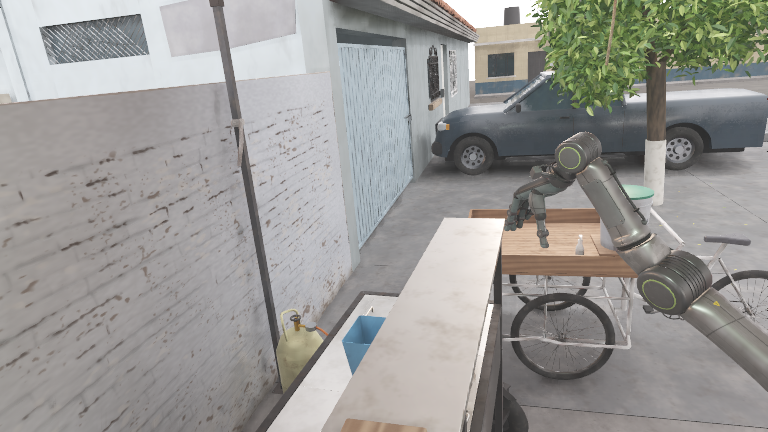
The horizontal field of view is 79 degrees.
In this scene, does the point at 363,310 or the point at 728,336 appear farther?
the point at 363,310

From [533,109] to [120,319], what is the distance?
7.68m

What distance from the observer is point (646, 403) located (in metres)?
2.95

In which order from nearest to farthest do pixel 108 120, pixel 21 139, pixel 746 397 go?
pixel 21 139
pixel 108 120
pixel 746 397

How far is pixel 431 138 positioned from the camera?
10.84 meters

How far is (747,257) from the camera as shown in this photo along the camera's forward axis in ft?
15.61

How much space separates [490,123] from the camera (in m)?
8.52

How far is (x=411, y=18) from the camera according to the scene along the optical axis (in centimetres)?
706.6

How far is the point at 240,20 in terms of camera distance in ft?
15.47

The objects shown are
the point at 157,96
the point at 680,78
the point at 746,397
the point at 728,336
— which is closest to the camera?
the point at 728,336

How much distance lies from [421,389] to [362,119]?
491.4 centimetres

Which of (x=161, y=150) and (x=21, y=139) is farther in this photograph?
(x=161, y=150)

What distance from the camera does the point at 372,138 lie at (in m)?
6.19

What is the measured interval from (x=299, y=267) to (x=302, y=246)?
0.18 metres

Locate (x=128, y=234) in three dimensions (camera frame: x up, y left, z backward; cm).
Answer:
(-8.3, 115.2, -211.6)

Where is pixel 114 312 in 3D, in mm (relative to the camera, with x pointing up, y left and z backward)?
(-419, 1170, -2038)

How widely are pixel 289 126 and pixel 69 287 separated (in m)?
2.17

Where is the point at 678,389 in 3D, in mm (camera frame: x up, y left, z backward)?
(-1126, -1912, -3048)

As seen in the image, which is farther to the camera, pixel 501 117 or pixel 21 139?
pixel 501 117

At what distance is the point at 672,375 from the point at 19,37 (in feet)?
23.79

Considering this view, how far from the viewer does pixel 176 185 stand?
2.42m

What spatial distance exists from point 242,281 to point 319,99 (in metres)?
1.98

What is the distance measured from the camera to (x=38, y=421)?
170.6 cm
